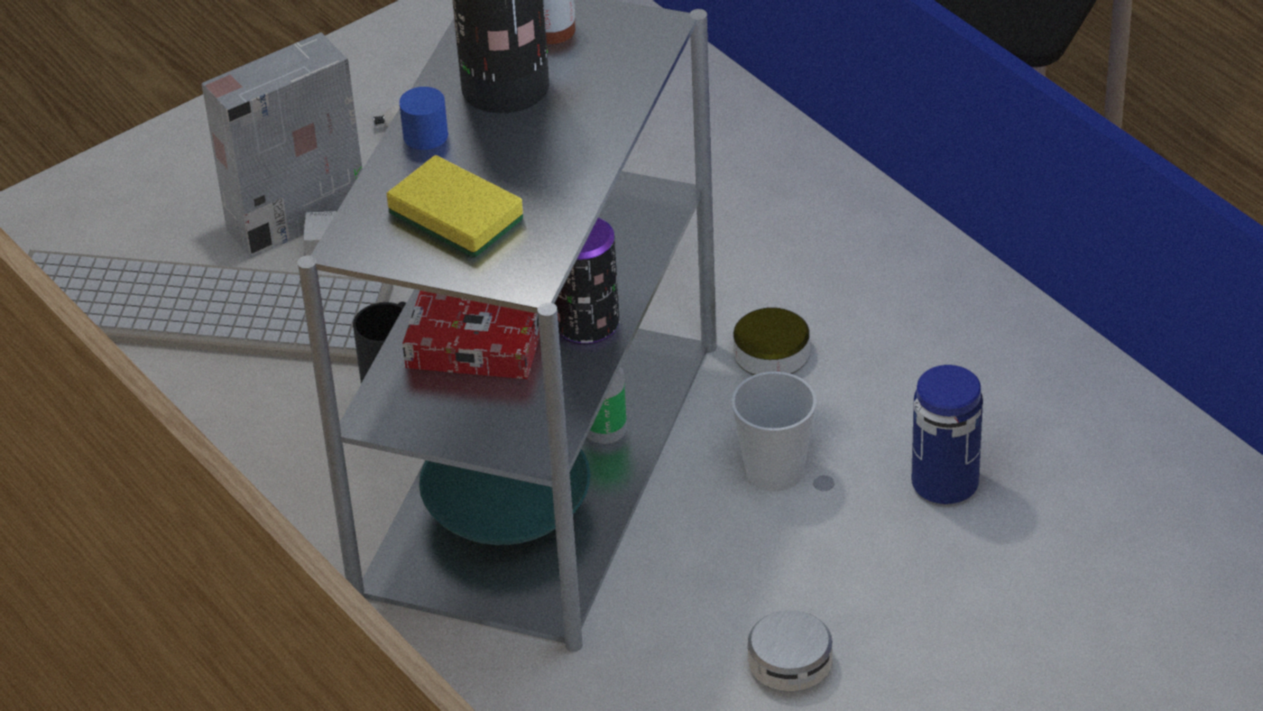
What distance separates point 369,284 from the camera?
3596 mm

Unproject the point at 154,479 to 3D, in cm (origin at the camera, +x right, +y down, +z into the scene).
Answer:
(-41.5, 10.8, 274.2)

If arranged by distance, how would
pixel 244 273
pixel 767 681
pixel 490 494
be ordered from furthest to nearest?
1. pixel 244 273
2. pixel 490 494
3. pixel 767 681

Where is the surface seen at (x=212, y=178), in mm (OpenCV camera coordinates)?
(-502, -212, 3772)

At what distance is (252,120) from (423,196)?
2.044 feet

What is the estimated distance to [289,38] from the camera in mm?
5165

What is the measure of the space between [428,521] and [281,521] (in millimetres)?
774

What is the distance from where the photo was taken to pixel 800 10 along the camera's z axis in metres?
3.71

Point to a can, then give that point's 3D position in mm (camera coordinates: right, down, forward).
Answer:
[591,290], at (-40, -65, 3135)

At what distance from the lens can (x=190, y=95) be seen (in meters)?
5.07

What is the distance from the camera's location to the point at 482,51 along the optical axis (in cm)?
305.1

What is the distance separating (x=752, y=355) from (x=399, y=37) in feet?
2.51

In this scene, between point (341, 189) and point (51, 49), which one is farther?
point (51, 49)

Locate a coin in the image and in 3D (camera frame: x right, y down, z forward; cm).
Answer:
(824, 483), at (20.5, 13.6, 335.8)

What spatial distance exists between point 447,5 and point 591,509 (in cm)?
92.1

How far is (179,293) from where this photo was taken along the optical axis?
3.60 meters

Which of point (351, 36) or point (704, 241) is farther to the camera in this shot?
point (351, 36)

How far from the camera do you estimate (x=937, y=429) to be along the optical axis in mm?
3250

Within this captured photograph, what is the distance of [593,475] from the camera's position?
3371mm
